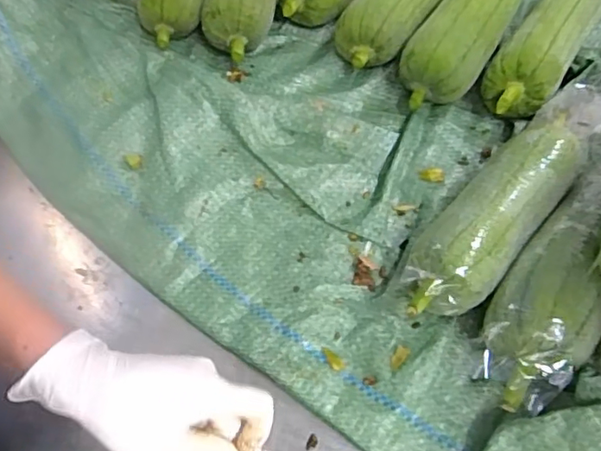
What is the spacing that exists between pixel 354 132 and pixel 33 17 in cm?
33.7

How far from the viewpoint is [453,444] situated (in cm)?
38.4

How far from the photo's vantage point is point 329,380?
39.6 cm

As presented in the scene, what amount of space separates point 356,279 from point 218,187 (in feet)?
0.464

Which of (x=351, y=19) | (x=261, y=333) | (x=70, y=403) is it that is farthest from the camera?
(x=351, y=19)

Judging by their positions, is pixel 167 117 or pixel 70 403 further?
pixel 167 117

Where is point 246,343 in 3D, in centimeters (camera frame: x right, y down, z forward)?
(-4.0, 8.7, 41.2)

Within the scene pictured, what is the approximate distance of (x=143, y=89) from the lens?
0.523 meters

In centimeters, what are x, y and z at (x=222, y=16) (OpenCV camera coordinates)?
(-7.3, -19.3, 52.0)

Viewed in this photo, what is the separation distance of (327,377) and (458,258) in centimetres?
12.2

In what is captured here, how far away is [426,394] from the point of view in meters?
0.391

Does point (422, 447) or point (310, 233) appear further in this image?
point (310, 233)

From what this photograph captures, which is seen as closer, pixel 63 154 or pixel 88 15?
pixel 63 154

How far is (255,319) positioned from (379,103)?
0.241m

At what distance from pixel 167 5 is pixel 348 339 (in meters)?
0.354

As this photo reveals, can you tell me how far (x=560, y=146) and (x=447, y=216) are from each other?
0.350 ft

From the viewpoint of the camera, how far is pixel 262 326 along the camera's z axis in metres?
0.422

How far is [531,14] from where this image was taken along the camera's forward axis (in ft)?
1.731

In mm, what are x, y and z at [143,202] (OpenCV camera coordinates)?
(-136, -20, 479)

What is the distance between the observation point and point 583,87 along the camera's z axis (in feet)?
1.664

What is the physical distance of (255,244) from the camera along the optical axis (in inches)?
18.17

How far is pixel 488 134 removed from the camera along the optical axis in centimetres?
51.3

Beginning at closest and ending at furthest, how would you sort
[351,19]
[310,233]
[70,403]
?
[70,403]
[310,233]
[351,19]
